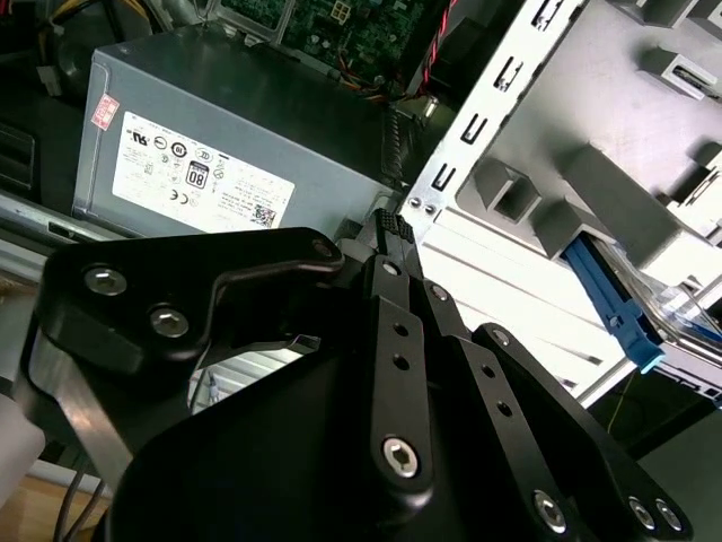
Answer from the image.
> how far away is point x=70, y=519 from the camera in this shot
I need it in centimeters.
Approximately 91.3 cm.
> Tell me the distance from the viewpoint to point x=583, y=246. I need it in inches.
Approximately 13.1 in.
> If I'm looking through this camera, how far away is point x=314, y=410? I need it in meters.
Approximately 0.076 m.
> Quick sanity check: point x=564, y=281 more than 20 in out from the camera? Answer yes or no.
No.
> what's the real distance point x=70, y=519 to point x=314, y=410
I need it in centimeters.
Approximately 113.8 cm.
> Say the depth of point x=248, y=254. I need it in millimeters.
Approximately 99 mm.
